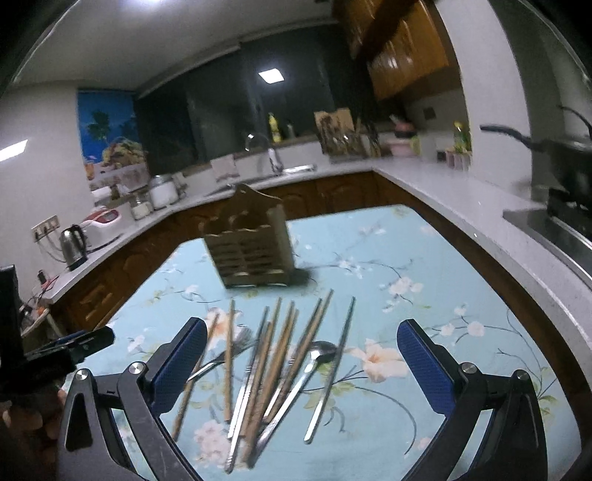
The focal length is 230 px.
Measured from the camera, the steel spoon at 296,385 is 22 cm away.
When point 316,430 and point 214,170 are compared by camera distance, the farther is point 214,170.
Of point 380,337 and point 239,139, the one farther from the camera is point 239,139.
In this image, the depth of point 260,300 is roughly 38 cm.
